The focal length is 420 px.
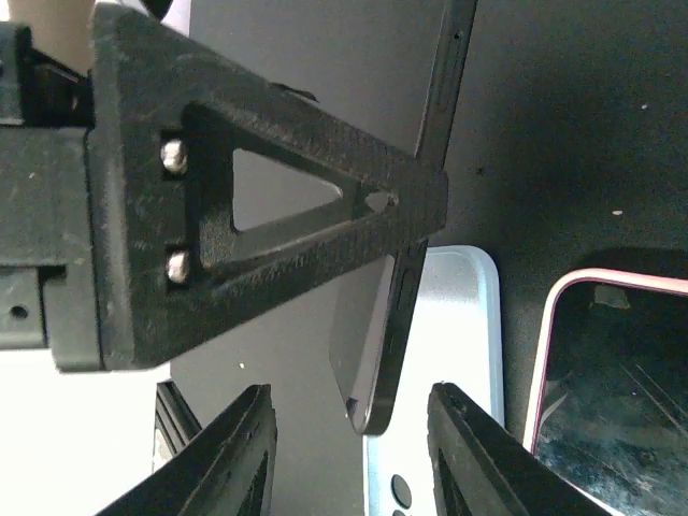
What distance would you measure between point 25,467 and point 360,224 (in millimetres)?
715

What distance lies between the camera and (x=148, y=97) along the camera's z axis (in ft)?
0.235

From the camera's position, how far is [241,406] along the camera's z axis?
0.256 ft

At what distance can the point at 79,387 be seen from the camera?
1.959ft

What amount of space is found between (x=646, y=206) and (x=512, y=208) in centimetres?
4.5

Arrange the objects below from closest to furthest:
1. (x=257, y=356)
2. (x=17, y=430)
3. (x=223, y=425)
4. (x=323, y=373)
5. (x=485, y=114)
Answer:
(x=223, y=425) → (x=485, y=114) → (x=323, y=373) → (x=257, y=356) → (x=17, y=430)

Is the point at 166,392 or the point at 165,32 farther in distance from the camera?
the point at 166,392

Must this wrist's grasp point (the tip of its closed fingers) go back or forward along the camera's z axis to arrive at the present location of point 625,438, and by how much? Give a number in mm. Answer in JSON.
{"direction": "forward", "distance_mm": 24}

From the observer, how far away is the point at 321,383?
0.887ft

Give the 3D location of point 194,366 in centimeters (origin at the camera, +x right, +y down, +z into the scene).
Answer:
(-17.4, 12.7, 50.1)

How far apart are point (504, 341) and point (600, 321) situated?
4.3 cm

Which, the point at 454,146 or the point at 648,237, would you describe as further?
the point at 454,146

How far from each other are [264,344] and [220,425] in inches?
10.81

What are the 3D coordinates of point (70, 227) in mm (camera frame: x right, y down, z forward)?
(-49, -6, 75)

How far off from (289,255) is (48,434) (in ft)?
2.236

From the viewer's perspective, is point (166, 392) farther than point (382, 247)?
Yes

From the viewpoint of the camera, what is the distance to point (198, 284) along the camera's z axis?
0.085 meters

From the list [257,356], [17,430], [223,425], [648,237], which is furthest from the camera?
[17,430]

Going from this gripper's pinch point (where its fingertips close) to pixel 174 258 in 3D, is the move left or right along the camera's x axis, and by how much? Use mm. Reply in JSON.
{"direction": "left", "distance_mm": 34}

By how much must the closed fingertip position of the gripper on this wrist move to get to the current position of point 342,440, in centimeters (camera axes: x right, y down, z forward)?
(-0.1, 7.5, 15.4)

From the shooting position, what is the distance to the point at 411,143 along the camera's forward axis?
207 millimetres

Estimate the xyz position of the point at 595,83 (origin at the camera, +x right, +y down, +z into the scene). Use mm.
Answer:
(84, -58, 137)

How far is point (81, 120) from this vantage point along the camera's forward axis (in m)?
0.091

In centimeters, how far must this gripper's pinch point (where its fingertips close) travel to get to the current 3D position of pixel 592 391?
8.1

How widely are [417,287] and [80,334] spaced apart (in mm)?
81

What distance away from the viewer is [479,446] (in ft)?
0.207

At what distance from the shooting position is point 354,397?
0.420 feet
